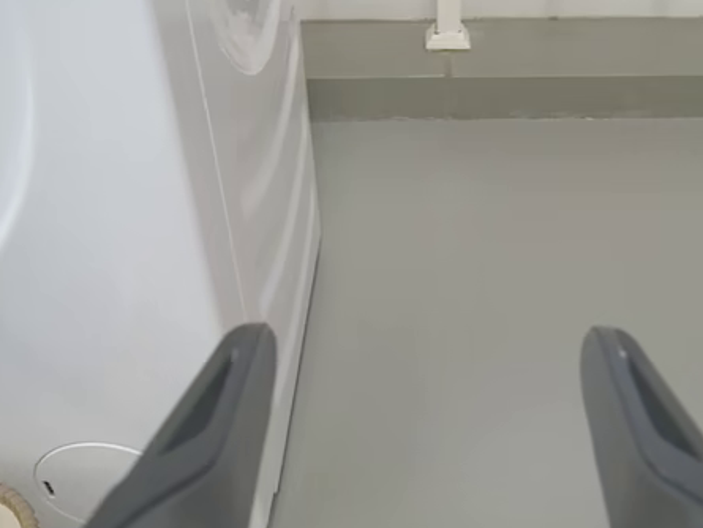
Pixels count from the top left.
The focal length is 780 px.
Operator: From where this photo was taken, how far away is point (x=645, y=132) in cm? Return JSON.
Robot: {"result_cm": 102.6}
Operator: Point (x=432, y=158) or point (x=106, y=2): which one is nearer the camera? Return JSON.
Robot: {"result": "point (x=106, y=2)"}
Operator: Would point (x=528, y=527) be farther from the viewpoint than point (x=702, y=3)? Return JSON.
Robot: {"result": false}
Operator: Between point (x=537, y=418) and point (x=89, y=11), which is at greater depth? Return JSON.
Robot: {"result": "point (x=537, y=418)"}
